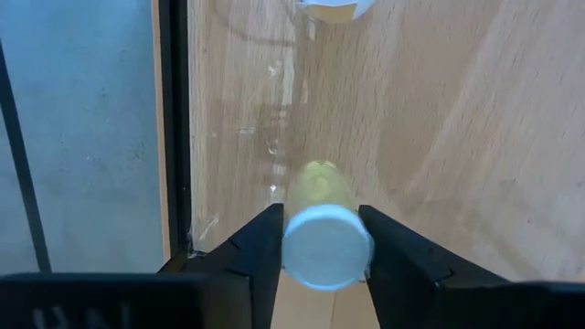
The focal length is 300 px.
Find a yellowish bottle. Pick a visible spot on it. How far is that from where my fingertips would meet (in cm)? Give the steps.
Where the fingertips would meet: at (322, 218), depth: about 11.0 cm
Yellowish bottle: at (327, 247), depth: about 8.7 cm
Ahead = object depth - fingertip depth = 8.7 - 11.0 = -2.3 cm
Right of the fingertips: about -0.1 cm
Down from the fingertips: about 0.4 cm
Straight-line distance = sqrt(ahead^2 + right^2 + down^2) = sqrt((-2.3)^2 + (-0.1)^2 + 0.4^2) = 2.3 cm
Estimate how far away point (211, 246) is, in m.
0.170
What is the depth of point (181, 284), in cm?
3.5
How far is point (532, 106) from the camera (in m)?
0.121
